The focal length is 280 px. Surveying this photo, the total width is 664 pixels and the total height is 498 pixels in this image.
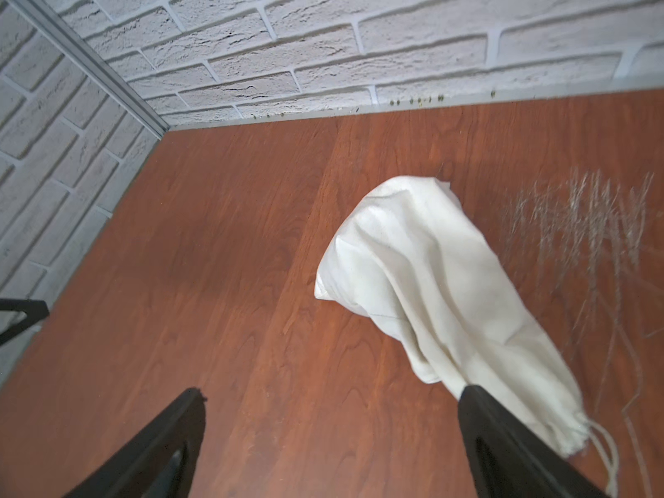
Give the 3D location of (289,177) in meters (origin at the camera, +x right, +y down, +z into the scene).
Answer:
(-0.073, -0.113, 0.471)

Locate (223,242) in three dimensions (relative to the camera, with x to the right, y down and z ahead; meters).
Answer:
(-0.178, -0.010, 0.462)

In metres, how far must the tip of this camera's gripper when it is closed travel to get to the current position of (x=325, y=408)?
0.224

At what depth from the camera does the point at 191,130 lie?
26.66 inches

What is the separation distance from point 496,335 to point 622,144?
0.860ft

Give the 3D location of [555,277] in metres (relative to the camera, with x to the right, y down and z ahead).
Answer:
(0.213, 0.025, 0.264)

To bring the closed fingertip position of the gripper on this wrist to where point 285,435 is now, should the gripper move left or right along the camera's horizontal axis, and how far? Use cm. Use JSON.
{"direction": "left", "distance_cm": 5.1}

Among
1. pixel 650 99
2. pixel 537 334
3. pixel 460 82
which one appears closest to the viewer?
pixel 537 334

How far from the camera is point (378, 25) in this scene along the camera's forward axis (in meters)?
0.376

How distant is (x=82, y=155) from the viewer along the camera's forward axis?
2.098 ft

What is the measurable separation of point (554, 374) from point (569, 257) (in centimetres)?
12.3

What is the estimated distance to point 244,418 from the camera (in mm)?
322

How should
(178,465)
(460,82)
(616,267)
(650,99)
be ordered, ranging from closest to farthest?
(178,465) → (616,267) → (650,99) → (460,82)

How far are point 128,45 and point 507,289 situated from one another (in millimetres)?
779

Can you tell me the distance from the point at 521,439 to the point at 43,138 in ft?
2.839

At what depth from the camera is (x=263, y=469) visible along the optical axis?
29.1 centimetres

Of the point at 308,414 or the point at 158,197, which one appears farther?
the point at 158,197

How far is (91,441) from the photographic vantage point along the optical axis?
1.273 feet

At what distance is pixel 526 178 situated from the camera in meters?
0.315

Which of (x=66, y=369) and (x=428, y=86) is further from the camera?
(x=66, y=369)

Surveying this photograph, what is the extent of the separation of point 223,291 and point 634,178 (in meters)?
0.499

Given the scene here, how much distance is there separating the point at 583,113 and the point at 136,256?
0.719 meters

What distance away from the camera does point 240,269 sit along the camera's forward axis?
42.2 centimetres

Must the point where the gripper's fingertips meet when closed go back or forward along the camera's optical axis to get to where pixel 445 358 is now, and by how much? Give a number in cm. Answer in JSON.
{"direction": "forward", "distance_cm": 10.5}

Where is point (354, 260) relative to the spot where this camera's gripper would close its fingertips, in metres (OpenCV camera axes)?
(0.017, -0.040, 0.142)

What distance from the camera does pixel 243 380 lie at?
1.124 ft

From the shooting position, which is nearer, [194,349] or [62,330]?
[194,349]
